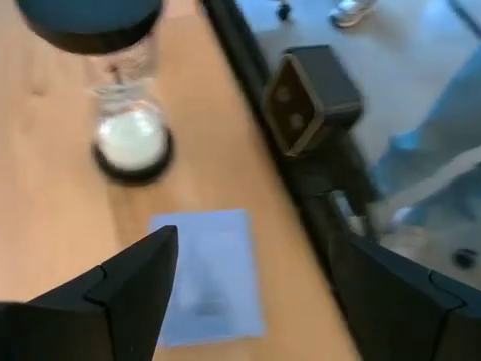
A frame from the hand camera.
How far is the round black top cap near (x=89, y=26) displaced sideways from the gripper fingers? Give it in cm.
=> I'd say 5.0 cm to the left.
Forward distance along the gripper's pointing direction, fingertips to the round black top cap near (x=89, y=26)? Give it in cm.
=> I'd say 1.0 cm.
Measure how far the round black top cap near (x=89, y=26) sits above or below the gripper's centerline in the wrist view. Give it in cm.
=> I'd say 6.7 cm up.
